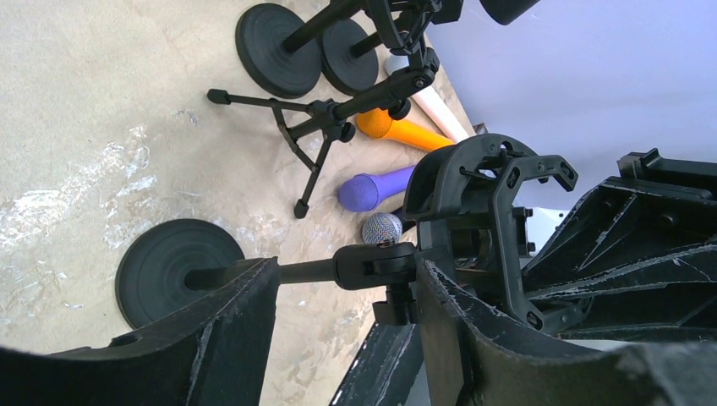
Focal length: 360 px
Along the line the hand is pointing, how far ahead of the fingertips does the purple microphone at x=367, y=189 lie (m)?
approximately 0.230 metres
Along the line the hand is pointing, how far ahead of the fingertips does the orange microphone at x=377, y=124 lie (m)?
approximately 0.324 metres
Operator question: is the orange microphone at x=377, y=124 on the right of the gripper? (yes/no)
yes
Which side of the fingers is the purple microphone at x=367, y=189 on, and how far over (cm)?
1.3 centimetres right
